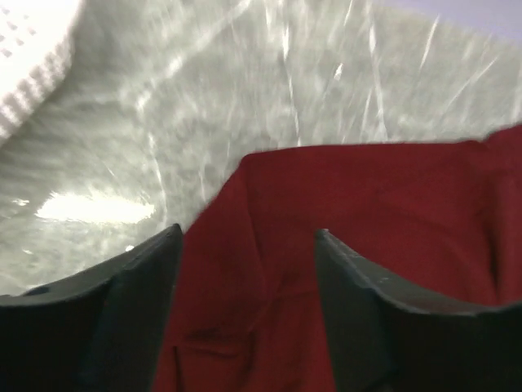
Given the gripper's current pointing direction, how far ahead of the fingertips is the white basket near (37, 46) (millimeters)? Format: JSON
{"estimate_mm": 79}
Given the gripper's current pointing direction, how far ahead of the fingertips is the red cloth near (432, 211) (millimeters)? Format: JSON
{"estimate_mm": 123}
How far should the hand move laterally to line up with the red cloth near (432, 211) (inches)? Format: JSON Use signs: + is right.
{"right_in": 7.4}
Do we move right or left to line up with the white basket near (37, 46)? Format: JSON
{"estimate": "left"}
